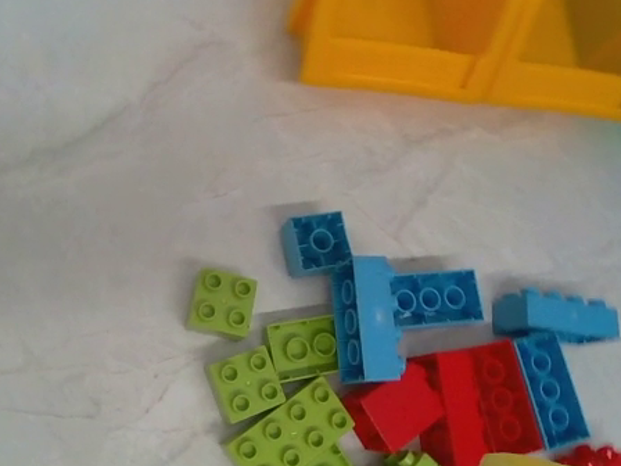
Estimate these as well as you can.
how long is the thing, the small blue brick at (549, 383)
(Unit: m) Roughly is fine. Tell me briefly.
It's 0.06 meters long.

